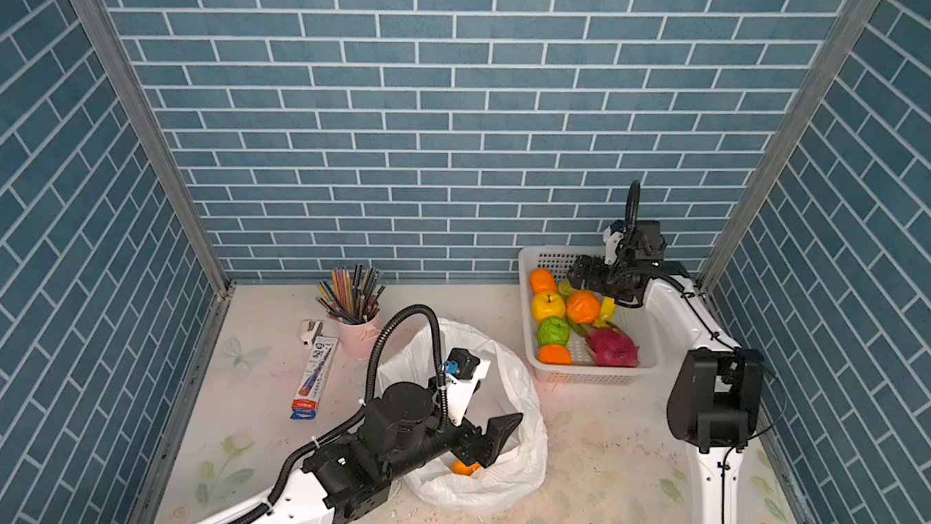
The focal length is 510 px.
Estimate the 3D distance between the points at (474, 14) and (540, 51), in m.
0.13
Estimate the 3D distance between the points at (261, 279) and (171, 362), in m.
0.31
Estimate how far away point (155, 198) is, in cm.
100.3
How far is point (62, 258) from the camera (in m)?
0.75
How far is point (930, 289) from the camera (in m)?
0.70
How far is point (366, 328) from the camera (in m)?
1.01
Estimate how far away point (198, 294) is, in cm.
118.4
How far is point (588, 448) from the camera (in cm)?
96.7
